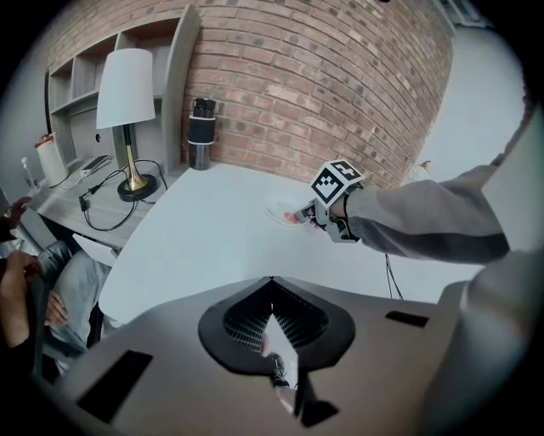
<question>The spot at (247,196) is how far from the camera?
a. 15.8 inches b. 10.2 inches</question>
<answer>a</answer>
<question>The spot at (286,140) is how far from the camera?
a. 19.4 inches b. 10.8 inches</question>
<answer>a</answer>
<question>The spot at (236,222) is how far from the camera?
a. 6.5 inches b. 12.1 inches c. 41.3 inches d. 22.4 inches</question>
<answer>b</answer>
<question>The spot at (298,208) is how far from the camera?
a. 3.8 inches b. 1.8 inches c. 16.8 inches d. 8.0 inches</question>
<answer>c</answer>
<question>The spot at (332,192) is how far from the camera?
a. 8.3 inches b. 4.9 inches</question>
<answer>a</answer>
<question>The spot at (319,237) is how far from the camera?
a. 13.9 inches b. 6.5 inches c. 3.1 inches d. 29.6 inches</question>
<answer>a</answer>
